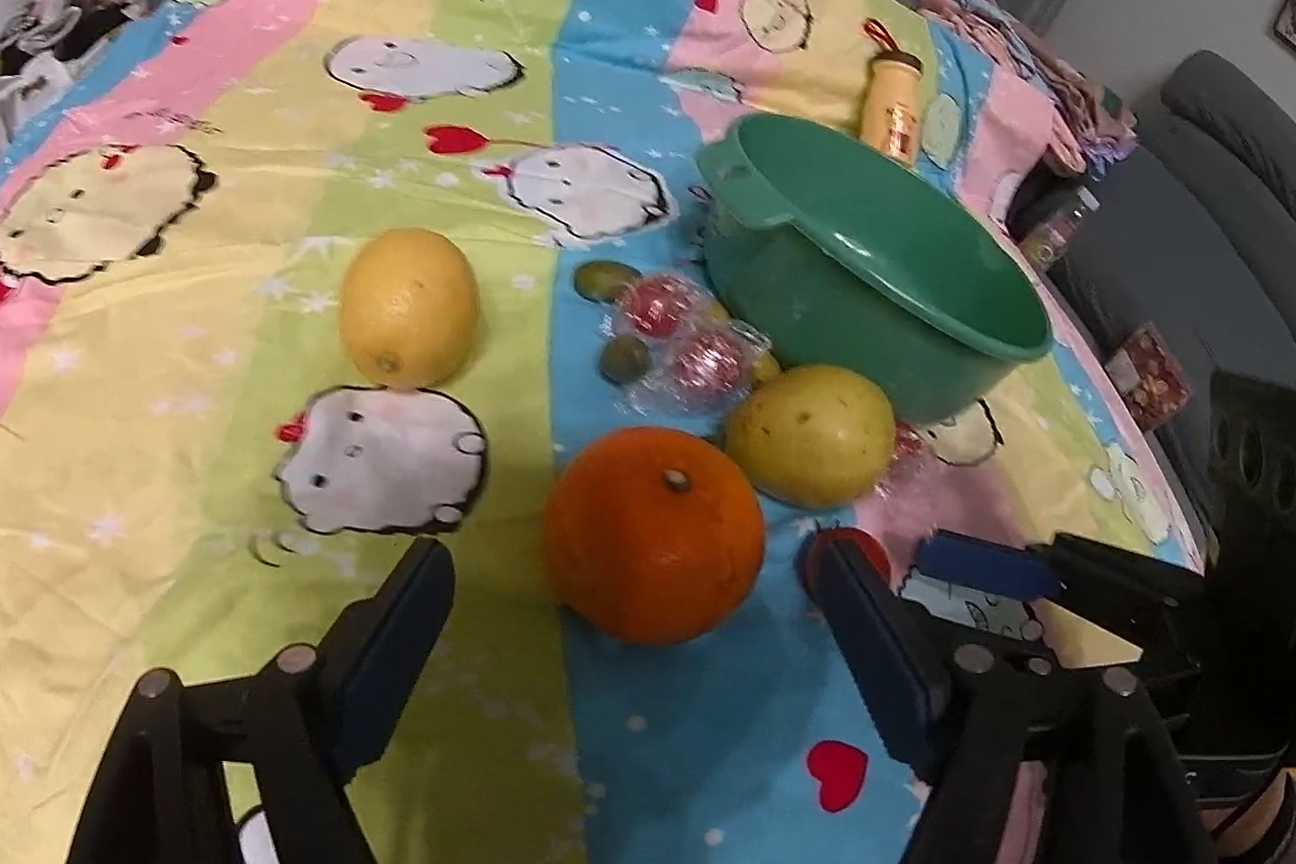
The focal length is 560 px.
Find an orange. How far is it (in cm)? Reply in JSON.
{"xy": [654, 524], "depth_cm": 13.4}
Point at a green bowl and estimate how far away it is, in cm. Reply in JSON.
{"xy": [830, 246], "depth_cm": 19.1}
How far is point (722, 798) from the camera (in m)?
0.129
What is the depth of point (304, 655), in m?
0.068
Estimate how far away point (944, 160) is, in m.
0.650
